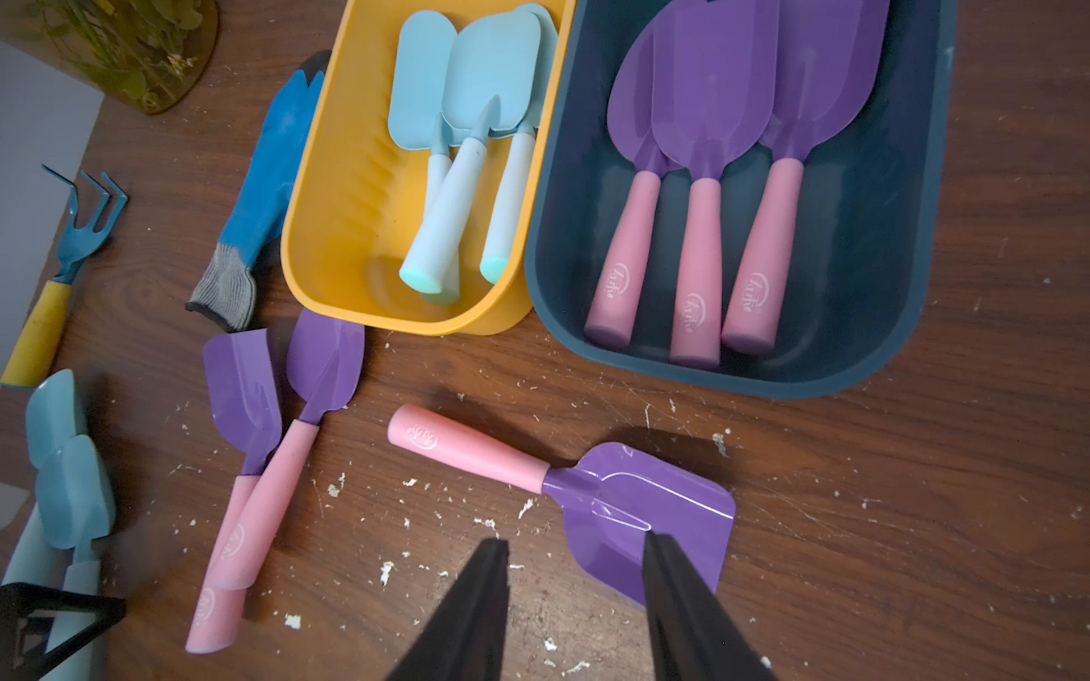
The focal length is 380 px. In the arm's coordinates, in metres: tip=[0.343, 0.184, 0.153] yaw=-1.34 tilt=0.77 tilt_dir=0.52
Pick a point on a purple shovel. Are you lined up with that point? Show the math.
Purple shovel: at (622, 495)
Going straight down, the gripper lands at: (623, 502)
Gap right in the picture ~ -0.001 m
Gap up in the picture ~ 0.003 m
Picture right, in the arm's axes = (cos(yaw), sin(yaw)) = (cos(-1.34), sin(-1.34)) = (0.229, -0.973)
Picture up, in the arm's axes = (-sin(yaw), cos(yaw)) = (0.973, 0.229)
Move = gap right * picture right + gap up * picture up = -0.001 * (0.229, -0.973) + 0.003 * (0.973, 0.229) = (0.003, 0.002) m
Target = tip + move = (0.343, 0.184) + (0.003, 0.002) = (0.346, 0.186) m
Length of the move = sqrt(0.003**2 + 0.002**2) = 0.004 m
Lined up (within 0.02 m)? 0.004 < 0.02, so yes
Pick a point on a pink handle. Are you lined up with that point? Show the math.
Pink handle: at (422, 431)
Going straight down, the gripper lands at: (623, 502)
Gap right in the picture ~ -0.120 m
Gap up in the picture ~ 0.035 m
Picture right, in the arm's axes = (cos(yaw), sin(yaw)) = (cos(-1.34), sin(-1.34)) = (0.229, -0.973)
Picture up, in the arm's axes = (-sin(yaw), cos(yaw)) = (0.973, 0.229)
Move = gap right * picture right + gap up * picture up = -0.120 * (0.229, -0.973) + 0.035 * (0.973, 0.229) = (0.007, 0.125) m
Target = tip + move = (0.343, 0.184) + (0.007, 0.125) = (0.350, 0.309) m
Length of the move = sqrt(0.007**2 + 0.125**2) = 0.125 m
Lined up (within 0.02 m)? 0.125 >= 0.02, so no
